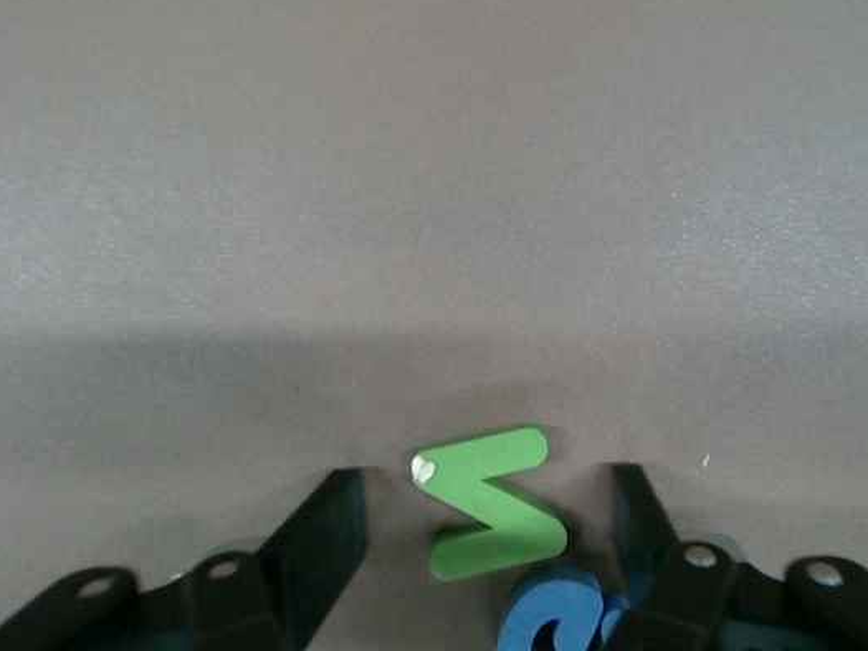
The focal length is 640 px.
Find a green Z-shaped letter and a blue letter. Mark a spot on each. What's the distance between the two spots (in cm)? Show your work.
Green Z-shaped letter: pixel (491, 506), depth ≈ 14.5 cm
Blue letter: pixel (556, 615), depth ≈ 14.3 cm
Gap across the image ≈ 2.8 cm
Depth gap = 14.5 − 14.3 = 0.2 cm
Straight-line distance = √(gap across the image² + depth gap²) = √(2.8² + 0.2²) = 2.8 cm
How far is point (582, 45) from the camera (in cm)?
16.3
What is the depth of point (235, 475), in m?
0.152
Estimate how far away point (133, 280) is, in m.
0.157
